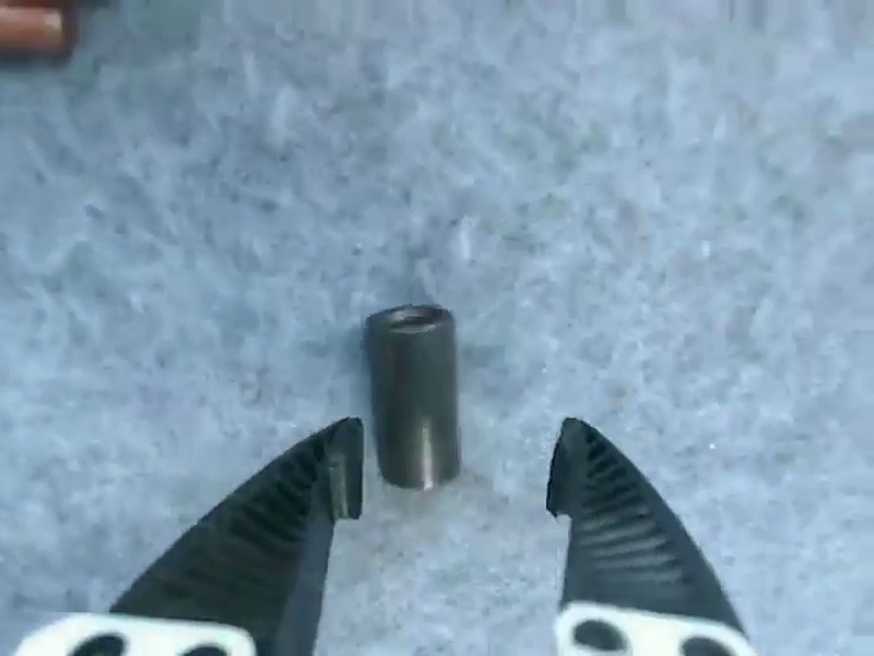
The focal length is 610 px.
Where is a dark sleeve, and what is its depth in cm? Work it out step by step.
Position in the image: (413, 397)
Edge pixels: (409, 305), (414, 488)
Apparent size = √((414 - 409)² + (488 - 305)²) = 183 px
True size ≈ 3.8 cm
Depth = focal length · true size / apparent size = 610 · 3.8 / 183 = 12.7 cm
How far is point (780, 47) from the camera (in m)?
0.12
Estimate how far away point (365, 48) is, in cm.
11.9
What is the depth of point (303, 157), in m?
0.12
